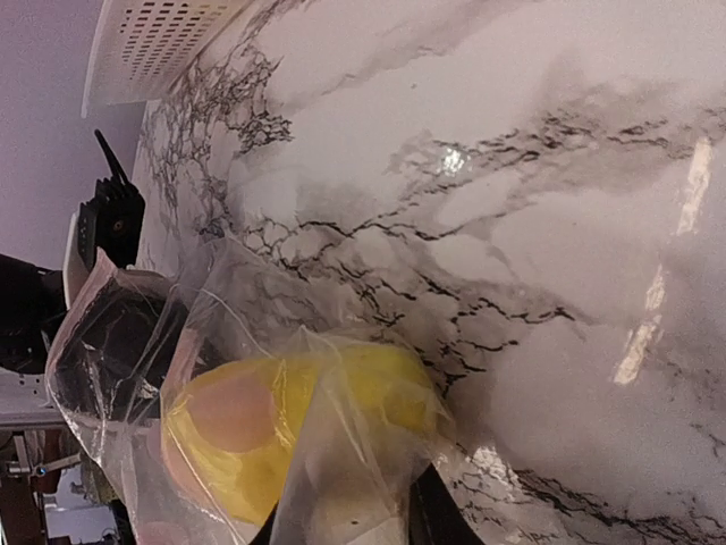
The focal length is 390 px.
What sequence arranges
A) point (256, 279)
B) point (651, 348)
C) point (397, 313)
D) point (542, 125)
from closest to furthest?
point (651, 348)
point (542, 125)
point (397, 313)
point (256, 279)

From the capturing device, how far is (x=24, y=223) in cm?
55.7

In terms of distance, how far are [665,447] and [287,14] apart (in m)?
0.261

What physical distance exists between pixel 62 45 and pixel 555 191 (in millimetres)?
808

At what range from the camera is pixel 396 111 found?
132mm

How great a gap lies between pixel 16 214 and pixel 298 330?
2.387ft

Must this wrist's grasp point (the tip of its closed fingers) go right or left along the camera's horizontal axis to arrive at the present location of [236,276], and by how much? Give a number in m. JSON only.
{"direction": "left", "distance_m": 0.071}

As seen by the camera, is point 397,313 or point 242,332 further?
point 242,332

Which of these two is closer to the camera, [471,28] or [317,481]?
[317,481]

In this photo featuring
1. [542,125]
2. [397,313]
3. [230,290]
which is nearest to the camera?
[542,125]

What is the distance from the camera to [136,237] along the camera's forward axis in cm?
21.6

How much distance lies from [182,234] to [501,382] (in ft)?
0.985

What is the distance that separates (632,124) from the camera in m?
0.072

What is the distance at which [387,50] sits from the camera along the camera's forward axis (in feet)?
0.445

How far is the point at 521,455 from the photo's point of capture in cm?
9.2

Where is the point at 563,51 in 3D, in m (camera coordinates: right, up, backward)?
(0.057, 0.059, -0.084)

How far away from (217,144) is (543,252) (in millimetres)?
244

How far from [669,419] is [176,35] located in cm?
37.2

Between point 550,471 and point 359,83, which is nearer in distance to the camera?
point 550,471

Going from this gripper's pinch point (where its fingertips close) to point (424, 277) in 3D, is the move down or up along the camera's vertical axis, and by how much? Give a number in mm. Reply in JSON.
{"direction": "up", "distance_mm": 49}

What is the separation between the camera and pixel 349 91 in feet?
0.499

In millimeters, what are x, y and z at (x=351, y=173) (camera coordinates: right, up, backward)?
(-1, 37, -150)

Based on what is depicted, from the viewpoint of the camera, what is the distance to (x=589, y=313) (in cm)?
8.2

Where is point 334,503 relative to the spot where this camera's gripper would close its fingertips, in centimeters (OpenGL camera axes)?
(-0.5, 0.2, 2.1)

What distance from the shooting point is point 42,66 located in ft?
1.590

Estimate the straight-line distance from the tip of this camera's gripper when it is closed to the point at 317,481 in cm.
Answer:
2.0

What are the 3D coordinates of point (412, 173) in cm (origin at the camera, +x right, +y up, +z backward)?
(1.9, 3.2, -12.6)
